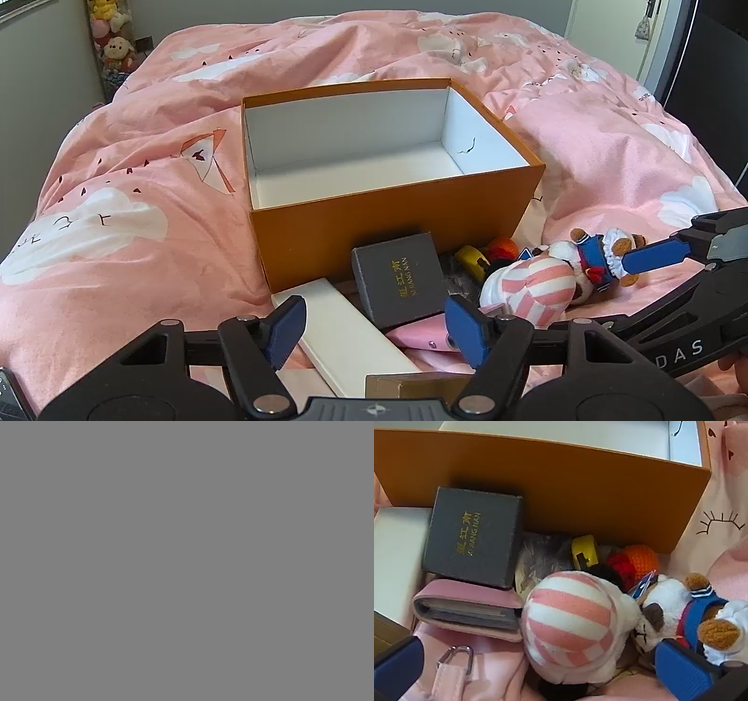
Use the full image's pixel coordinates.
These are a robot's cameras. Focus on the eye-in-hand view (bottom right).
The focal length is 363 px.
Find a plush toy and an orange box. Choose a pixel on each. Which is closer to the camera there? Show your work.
Plush toy: pixel (596, 620), depth ≈ 18.8 cm
Orange box: pixel (548, 481), depth ≈ 28.5 cm
Compare the depths: 18.8 < 28.5
Answer: plush toy
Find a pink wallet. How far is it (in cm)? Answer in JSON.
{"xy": [471, 610], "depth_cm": 22.3}
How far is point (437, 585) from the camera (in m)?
0.272
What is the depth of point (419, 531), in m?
0.316
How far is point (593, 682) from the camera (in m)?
0.210
